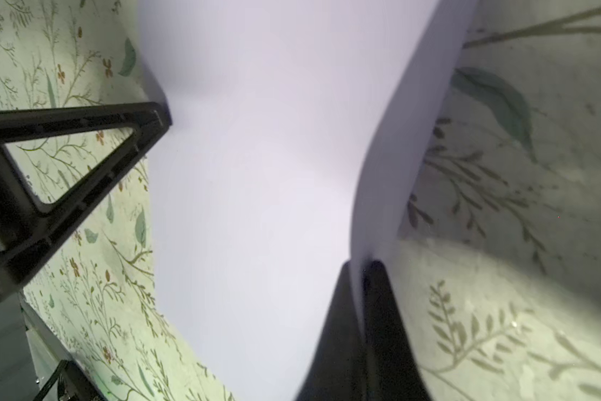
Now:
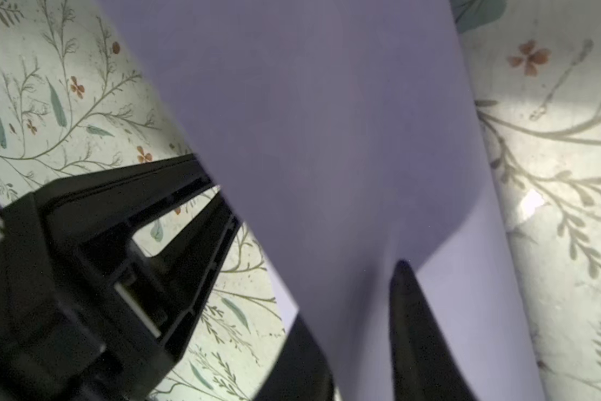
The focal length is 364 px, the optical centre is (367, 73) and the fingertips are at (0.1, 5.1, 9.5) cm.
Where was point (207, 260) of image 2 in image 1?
[78, 198]
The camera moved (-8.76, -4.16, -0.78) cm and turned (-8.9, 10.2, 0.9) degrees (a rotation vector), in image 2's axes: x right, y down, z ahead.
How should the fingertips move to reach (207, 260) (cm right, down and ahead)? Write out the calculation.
Match in image 1: (78, 198)
Lens distortion: small
With the camera's turn undone = (78, 198) rotated by (8.9, -10.2, -0.9) degrees = (-26, 159)
Parallax in x = -26 − 207 = -233 px
Pixels from centre = -26 − 367 = -393 px
Depth = (focal length × move right − pixels from centre × move ahead) / parallax = (364 × (-8.76) − (-393) × (-0.78)) / (-233) = (-3188.64 − 306.54) / (-233) = -3495.18 / (-233) = 15.0 cm
Right of the camera ≈ -6.6 cm
Down from the camera ≈ 7.2 cm
Offset = (right, down, depth) − fingertips = (-6.6, 7.2, 15.0) − (0.1, 5.1, 9.5) = (-6.7, 2.1, 5.5) cm
Between the fingers? no
